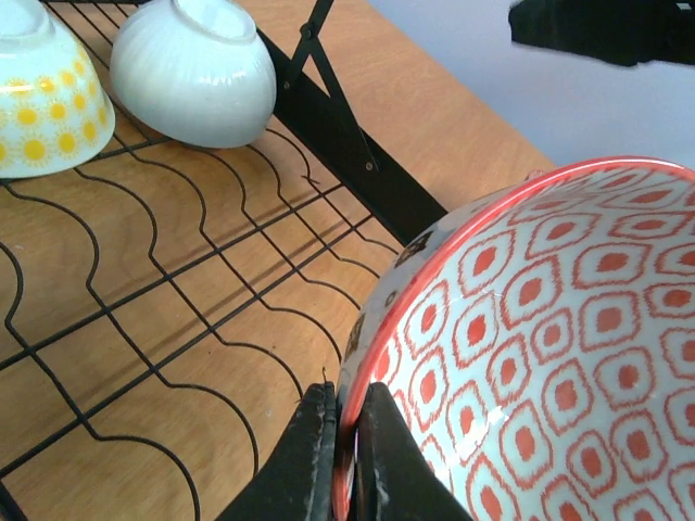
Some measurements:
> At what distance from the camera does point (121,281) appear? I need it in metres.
Its depth is about 0.238 m.
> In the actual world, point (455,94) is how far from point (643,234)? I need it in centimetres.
About 60.4 cm.
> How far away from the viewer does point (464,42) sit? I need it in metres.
Somewhere near 0.715 m.
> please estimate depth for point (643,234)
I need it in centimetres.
Around 12.3 cm.
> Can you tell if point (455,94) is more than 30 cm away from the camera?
Yes.
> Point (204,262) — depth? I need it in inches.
Maybe 10.7 in.
